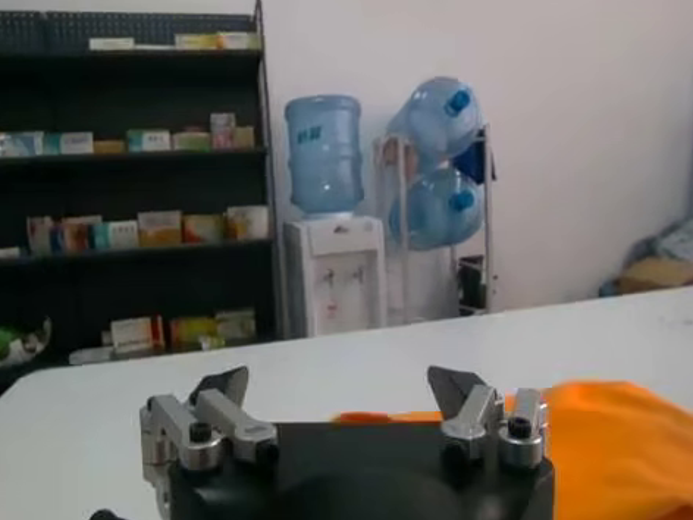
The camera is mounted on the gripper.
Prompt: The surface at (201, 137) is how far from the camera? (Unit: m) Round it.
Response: roughly 1.66 metres

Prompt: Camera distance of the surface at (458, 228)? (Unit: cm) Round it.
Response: roughly 170 centimetres

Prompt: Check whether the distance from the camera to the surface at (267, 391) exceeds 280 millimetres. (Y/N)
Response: Y

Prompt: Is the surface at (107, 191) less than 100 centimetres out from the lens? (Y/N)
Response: N

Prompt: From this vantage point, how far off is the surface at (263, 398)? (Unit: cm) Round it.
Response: roughly 49 centimetres

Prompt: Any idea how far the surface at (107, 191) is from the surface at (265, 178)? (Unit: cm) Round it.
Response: roughly 58 centimetres

